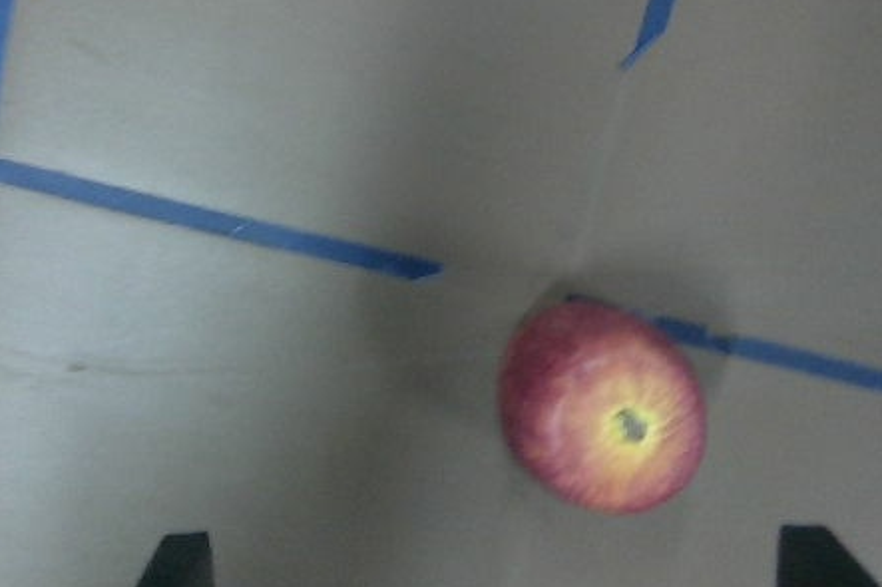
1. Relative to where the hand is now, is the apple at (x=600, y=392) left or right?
right
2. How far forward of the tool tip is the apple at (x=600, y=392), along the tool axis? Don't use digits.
sixteen centimetres
